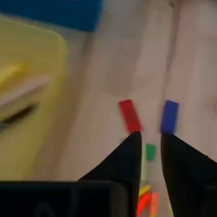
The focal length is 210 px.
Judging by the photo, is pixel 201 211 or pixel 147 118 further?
pixel 147 118

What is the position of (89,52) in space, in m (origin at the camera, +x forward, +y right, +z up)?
(0.335, -0.029, 0.088)

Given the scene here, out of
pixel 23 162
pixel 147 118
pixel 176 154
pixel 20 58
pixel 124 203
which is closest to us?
pixel 124 203

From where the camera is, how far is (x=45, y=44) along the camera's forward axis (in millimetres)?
291

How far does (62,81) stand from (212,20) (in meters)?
0.301

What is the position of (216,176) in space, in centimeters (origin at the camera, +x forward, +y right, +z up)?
(5.8, 3.2, -2.0)

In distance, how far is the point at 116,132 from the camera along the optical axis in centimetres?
29.2

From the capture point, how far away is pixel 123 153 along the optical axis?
3.10 inches

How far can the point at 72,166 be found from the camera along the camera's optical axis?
0.274 metres

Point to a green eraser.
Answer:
(150, 152)

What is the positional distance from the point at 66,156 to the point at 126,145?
8.08 inches

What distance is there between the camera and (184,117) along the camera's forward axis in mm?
303

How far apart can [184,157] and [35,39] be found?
271 millimetres

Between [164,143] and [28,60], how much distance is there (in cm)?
28.1

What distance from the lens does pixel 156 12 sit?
0.374m

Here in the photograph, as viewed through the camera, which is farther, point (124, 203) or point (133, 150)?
point (133, 150)

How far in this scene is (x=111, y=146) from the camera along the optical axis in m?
0.285

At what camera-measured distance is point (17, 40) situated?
0.302 m
